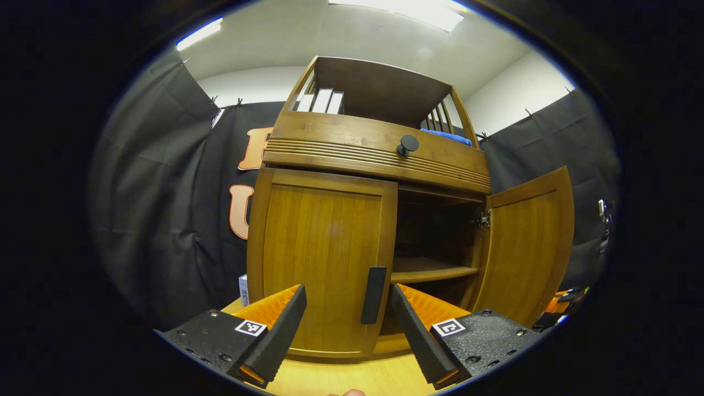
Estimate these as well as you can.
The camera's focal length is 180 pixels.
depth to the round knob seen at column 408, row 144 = 30 centimeters.
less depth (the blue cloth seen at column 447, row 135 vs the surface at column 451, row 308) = The surface at column 451, row 308.
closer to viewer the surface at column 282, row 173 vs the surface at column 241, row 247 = The surface at column 282, row 173.
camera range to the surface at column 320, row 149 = 31 centimeters.
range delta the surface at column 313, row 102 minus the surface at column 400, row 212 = -21 centimeters.
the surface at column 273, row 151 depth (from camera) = 29 centimeters.
